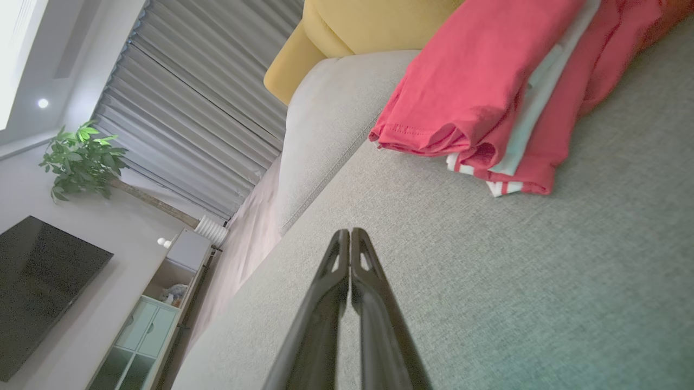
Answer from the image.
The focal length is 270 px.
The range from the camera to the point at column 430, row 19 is 49.6 centimeters.
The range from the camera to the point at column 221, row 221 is 399.6 centimeters.
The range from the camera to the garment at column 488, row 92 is 14.3 centimeters.
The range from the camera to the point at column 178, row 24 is 283.9 centimeters.
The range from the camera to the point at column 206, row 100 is 324.1 centimeters.
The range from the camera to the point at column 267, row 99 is 335.7 centimeters.
